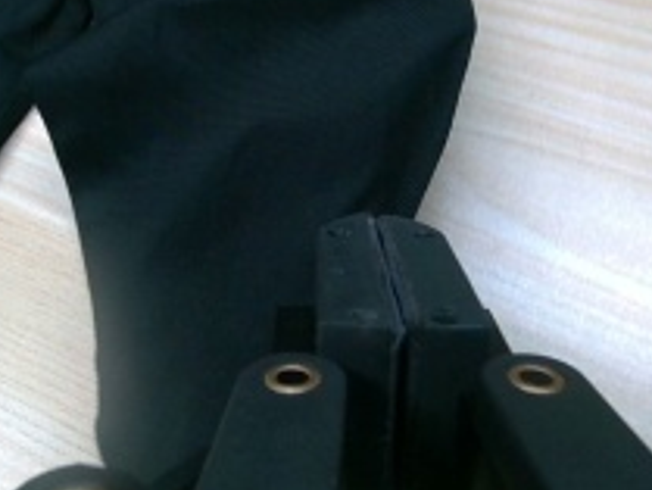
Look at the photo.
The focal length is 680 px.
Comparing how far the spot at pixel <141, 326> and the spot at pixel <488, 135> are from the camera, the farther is the spot at pixel <488, 135>.
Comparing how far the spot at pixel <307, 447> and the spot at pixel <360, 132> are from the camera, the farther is the spot at pixel <360, 132>.
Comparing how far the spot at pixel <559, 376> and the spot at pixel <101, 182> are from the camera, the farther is the spot at pixel <101, 182>.
